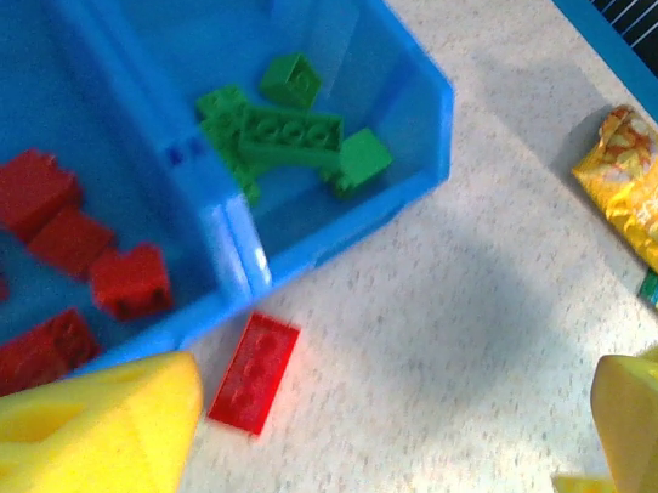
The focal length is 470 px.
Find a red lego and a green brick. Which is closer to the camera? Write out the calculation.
Red lego: at (257, 366), depth ≈ 27.1 cm
Green brick: at (289, 85), depth ≈ 33.9 cm
Comparison: 27.1 < 33.9
Closer: red lego
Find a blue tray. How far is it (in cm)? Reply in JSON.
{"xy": [147, 7], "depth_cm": 33.0}
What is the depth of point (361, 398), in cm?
30.3
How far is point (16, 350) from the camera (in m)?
0.235
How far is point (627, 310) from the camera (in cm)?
40.1
